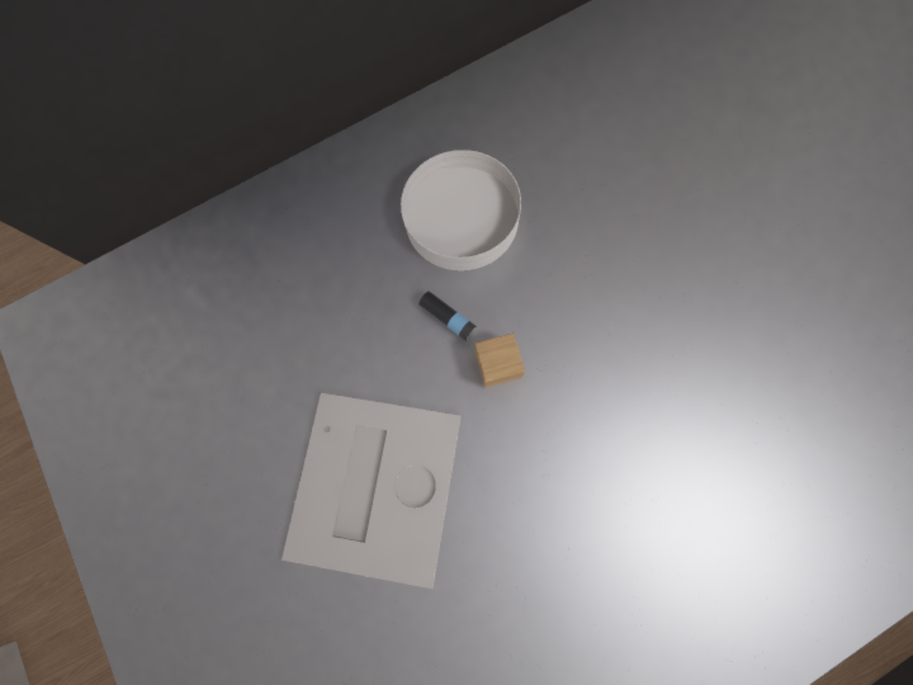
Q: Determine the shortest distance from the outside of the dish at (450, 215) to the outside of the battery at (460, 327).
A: 3.6 centimetres
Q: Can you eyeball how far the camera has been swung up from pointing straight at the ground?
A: 14°
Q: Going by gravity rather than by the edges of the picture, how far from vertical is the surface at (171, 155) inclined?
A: 0°
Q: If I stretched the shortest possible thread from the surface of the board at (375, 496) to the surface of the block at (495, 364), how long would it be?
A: 4.1 centimetres
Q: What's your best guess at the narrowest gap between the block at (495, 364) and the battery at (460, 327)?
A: 1.5 centimetres
